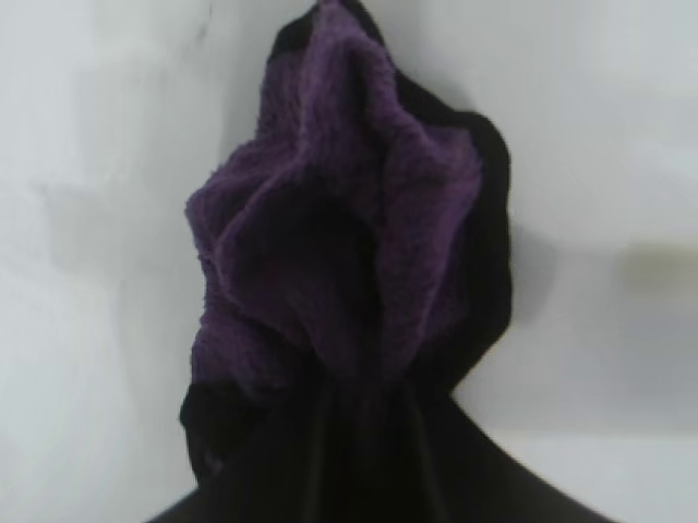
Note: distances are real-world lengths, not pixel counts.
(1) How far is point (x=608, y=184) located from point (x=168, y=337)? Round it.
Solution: Best guess: 13 cm.
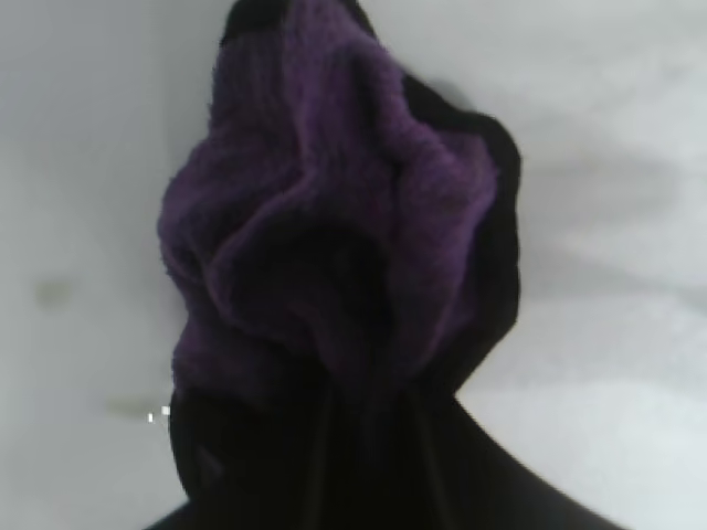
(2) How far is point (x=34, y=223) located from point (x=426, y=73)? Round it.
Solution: Best guess: 11 cm.
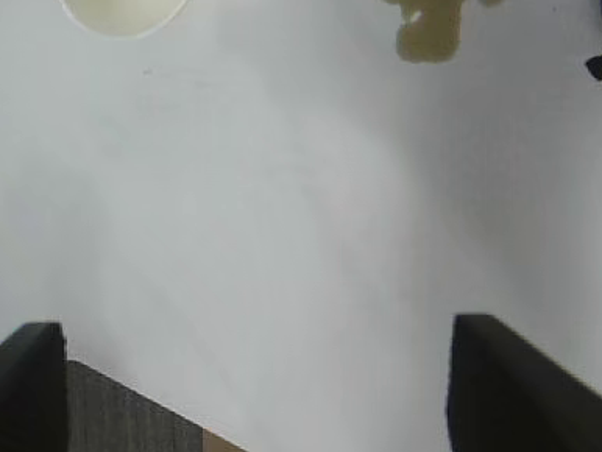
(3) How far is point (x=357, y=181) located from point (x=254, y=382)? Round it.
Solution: Best guess: 14 cm.
